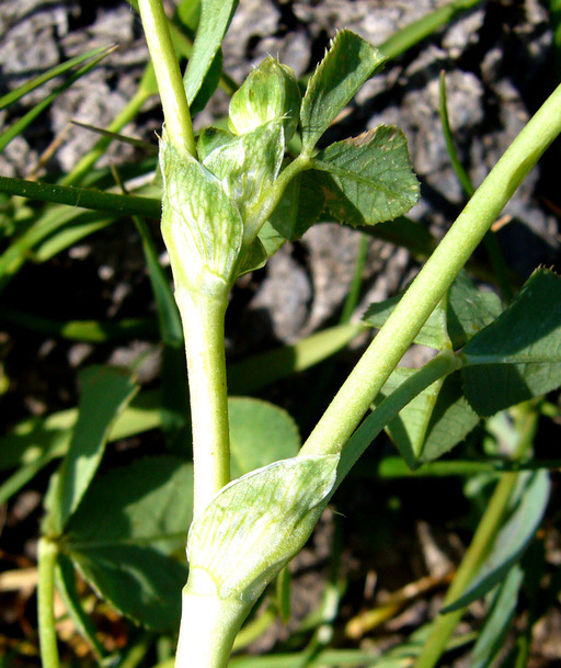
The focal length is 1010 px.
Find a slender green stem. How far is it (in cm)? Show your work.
Location: (470, 191)
Opposite edges: (442, 72), (510, 298)
Size in pixels = sqrt((510 - 442)^2 + (298 - 72)^2) = 236 px
True size ≈ 2.3 cm
Depth = focal length * true size / size in pixels = 1010 * 2.3 / 236 = 9.8 cm
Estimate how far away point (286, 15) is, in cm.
10.9
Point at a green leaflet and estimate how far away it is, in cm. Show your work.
Location: (136, 538)
Opposite edges: (134, 619), (138, 461)
Size in pixels = sqrt((138 - 134)^2 + (619 - 461)^2) = 158 px
True size ≈ 1.5 cm
Depth = focal length * true size / size in pixels = 1010 * 1.5 / 158 = 9.6 cm
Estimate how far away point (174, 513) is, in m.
0.100
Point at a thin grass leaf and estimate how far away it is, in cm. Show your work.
Location: (170, 348)
Opposite edges: (137, 216), (183, 453)
Size in pixels = sqrt((183 - 137)^2 + (453 - 216)^2) = 241 px
True size ≈ 2.5 cm
Depth = focal length * true size / size in pixels = 1010 * 2.5 / 241 = 10.5 cm
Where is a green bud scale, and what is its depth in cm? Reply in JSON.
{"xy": [266, 99], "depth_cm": 7.2}
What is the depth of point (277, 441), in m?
0.099
